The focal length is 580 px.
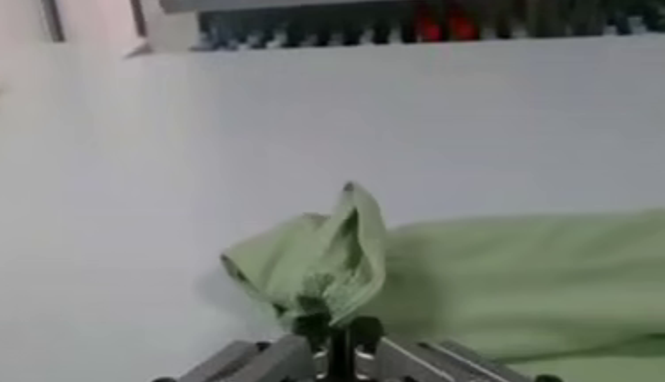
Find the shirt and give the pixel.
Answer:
(618, 294)

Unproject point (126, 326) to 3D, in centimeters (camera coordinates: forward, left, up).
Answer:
(24.9, 9.0, -5.9)

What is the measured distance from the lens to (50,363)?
0.234 m

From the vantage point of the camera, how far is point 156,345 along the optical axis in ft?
0.784

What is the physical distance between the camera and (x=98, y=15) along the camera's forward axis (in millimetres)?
1979

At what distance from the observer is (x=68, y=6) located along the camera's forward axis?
1.978 m

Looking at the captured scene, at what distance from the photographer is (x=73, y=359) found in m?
0.235

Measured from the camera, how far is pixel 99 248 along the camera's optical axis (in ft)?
0.968

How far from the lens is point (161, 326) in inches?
9.76

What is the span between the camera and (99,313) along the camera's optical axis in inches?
10.09

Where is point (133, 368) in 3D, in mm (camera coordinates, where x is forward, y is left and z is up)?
(230, 80, -71)
